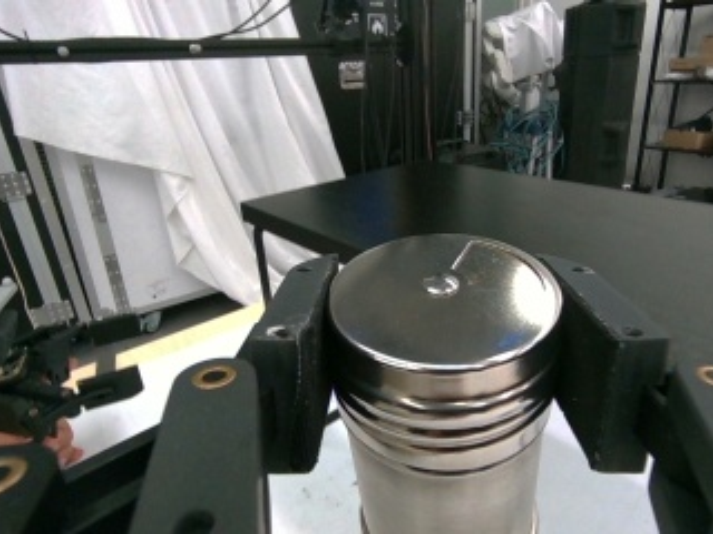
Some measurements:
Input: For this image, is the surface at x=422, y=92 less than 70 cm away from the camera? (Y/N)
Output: N.
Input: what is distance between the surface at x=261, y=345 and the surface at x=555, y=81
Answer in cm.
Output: 266.0 cm.
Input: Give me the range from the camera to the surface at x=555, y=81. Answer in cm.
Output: 234.3 cm.
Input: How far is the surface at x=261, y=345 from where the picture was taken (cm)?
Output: 7.1 cm.
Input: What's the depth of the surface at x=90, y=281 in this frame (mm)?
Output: 1778 mm.
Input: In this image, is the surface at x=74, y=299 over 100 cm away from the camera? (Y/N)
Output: Y.
